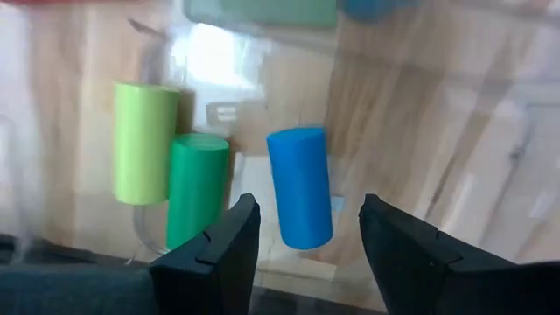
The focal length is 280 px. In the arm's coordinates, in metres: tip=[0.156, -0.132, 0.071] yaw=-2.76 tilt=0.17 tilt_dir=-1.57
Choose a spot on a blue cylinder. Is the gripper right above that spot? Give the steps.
Blue cylinder: at (298, 143)
Where the gripper would land: (299, 187)
Offset right in the image ≈ 0.000 m
Offset up in the image ≈ 0.022 m
Image right, in the arm's axes = (cos(yaw), sin(yaw)) = (cos(-2.76), sin(-2.76)) = (-0.928, -0.372)
Image up, in the arm's axes = (-sin(yaw), cos(yaw)) = (0.372, -0.928)
Move = offset right * image right + offset up * image up = 0.000 * (-0.928, -0.372) + 0.022 * (0.372, -0.928) = (0.008, -0.020) m
Target = tip + move = (0.156, -0.132) + (0.008, -0.020) = (0.164, -0.152) m
Distance to move = sqrt(0.008^2 + (-0.020)^2) = 0.022 m
Lined up (within 0.02 m)? 0.022 >= 0.02, so no
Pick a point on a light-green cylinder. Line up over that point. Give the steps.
Light-green cylinder: at (144, 101)
Where the gripper would land: (299, 187)
Offset right in the image ≈ -0.072 m
Offset up in the image ≈ 0.042 m
Image right, in the arm's axes = (cos(yaw), sin(yaw)) = (cos(-2.76), sin(-2.76)) = (-0.928, -0.372)
Image up, in the arm's axes = (-sin(yaw), cos(yaw)) = (0.372, -0.928)
Move = offset right * image right + offset up * image up = -0.072 * (-0.928, -0.372) + 0.042 * (0.372, -0.928) = (0.082, -0.012) m
Target = tip + move = (0.156, -0.132) + (0.082, -0.012) = (0.238, -0.144) m
Distance to move = sqrt(0.082^2 + (-0.012)^2) = 0.083 m
Lined up before the move (within 0.02 m)? 0.083 >= 0.02, so no
